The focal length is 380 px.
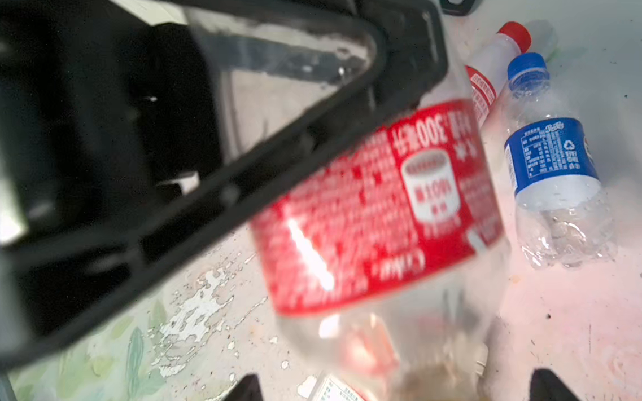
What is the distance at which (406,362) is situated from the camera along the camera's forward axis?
0.08 meters

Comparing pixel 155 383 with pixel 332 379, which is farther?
pixel 155 383

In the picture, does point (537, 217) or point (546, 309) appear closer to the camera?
point (537, 217)

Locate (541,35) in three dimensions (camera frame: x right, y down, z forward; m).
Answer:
(0.202, -0.141, 0.309)

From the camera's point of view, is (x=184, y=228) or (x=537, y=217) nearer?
(x=184, y=228)

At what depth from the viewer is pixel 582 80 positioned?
28.0cm

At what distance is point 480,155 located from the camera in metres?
0.08

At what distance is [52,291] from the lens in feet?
0.20

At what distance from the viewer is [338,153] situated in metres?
0.07

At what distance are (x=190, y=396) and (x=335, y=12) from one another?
1.333ft

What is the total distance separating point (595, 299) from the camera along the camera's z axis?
23.8 centimetres

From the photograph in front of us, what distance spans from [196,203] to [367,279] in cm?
3.4

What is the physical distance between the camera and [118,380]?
45.7 cm

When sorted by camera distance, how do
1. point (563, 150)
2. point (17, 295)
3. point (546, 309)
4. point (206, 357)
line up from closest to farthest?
point (17, 295)
point (563, 150)
point (546, 309)
point (206, 357)

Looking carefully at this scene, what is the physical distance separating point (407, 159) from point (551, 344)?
24.6 cm

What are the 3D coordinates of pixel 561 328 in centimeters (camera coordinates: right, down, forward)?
(16.8, 8.4, 24.6)

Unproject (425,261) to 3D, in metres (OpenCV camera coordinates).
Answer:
(0.021, 0.011, 0.074)

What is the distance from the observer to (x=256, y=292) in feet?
1.30

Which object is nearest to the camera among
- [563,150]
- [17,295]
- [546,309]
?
[17,295]

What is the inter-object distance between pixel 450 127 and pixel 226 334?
1.208 ft

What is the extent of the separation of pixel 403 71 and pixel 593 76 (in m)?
0.30

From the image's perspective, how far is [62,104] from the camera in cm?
6.6

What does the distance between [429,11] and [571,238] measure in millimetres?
201
